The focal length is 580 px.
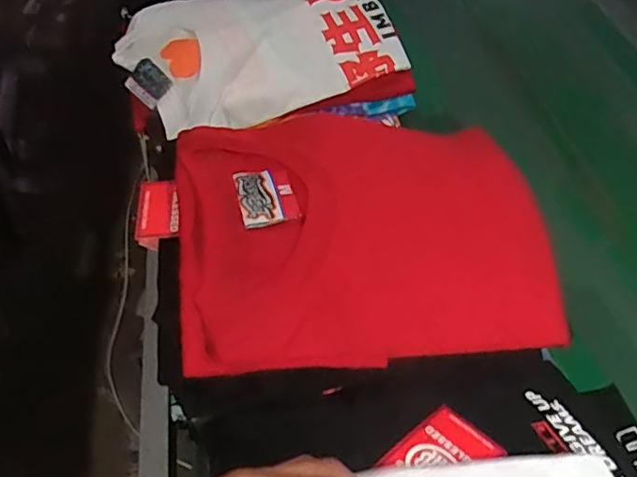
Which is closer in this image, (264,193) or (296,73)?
(264,193)

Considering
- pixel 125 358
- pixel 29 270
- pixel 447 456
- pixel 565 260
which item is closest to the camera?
pixel 447 456

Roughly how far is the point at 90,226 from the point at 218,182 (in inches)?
60.35

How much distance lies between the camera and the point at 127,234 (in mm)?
1782

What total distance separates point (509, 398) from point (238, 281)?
0.221 metres

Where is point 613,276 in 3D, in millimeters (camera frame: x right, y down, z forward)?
(369, 48, 735)

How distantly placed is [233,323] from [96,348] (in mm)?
1505

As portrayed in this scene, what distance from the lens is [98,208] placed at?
5.823 feet

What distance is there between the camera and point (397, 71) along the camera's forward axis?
0.618m

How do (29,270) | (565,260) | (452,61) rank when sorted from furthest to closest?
1. (29,270)
2. (452,61)
3. (565,260)

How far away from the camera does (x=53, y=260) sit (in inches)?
70.20

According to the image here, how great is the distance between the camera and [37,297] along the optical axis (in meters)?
1.828

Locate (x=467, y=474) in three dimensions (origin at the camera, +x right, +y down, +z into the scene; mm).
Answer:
(86, 136, 339)

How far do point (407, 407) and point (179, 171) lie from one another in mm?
241

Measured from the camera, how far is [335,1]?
634 millimetres

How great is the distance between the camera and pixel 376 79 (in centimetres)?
61.7

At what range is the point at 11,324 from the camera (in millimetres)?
1860

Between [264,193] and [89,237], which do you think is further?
[89,237]

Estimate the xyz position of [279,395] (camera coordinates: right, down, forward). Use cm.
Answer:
(-2.8, 10.9, 40.5)

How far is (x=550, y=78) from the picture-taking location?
1.060 m

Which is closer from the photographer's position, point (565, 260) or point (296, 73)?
point (296, 73)

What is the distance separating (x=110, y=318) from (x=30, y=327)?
0.309 meters

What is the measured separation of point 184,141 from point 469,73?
0.699 metres
